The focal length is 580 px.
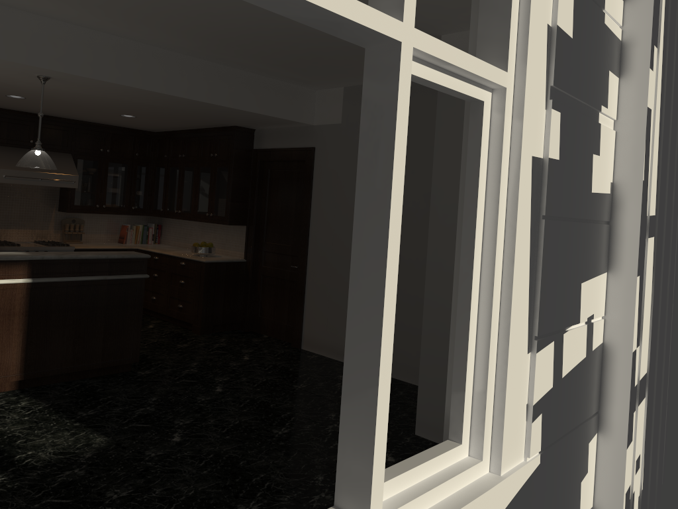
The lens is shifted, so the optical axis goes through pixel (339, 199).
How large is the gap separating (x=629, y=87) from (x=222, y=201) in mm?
5261

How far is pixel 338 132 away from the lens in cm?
654

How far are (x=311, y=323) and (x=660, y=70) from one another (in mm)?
4463

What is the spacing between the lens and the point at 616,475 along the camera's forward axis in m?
3.23

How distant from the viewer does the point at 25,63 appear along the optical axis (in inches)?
179

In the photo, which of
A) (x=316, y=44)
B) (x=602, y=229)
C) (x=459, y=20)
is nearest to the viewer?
(x=602, y=229)

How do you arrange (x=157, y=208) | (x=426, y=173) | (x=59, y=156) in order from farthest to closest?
1. (x=157, y=208)
2. (x=59, y=156)
3. (x=426, y=173)

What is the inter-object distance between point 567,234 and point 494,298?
640mm

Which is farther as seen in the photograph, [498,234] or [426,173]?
[426,173]

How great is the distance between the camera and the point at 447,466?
231cm

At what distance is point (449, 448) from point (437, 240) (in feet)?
6.96

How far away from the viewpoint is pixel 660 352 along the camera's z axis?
3.77m

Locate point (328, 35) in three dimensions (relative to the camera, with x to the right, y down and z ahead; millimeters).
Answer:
(-86, -1291, 4615)

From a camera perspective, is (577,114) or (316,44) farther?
(316,44)

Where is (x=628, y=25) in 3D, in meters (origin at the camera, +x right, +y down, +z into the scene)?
(1.64, -0.98, 3.32)

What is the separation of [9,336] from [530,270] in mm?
4085

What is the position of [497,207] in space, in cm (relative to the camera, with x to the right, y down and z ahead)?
(66, 3, 242)

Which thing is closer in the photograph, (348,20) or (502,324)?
(348,20)

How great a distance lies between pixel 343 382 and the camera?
196 cm

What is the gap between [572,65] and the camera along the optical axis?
2.76 meters

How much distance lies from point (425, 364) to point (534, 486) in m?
1.73

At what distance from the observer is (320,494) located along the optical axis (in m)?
3.36

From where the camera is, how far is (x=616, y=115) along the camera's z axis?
3.33m
